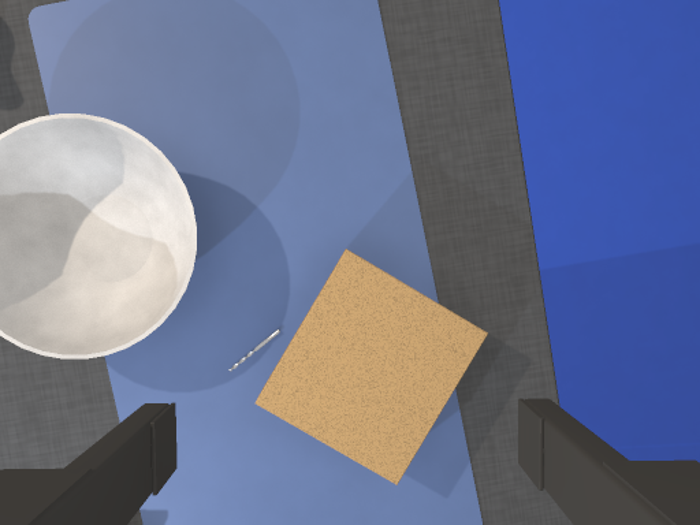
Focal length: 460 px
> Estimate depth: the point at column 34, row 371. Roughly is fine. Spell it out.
Thirty-eight centimetres
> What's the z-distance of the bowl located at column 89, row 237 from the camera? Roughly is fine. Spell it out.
Thirty-seven centimetres
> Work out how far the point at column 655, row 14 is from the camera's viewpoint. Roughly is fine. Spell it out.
One hundred nineteen centimetres
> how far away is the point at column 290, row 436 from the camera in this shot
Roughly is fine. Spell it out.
Thirty-eight centimetres
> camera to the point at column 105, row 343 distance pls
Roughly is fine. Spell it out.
Thirty-three centimetres
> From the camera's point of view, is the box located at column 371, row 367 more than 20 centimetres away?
Yes
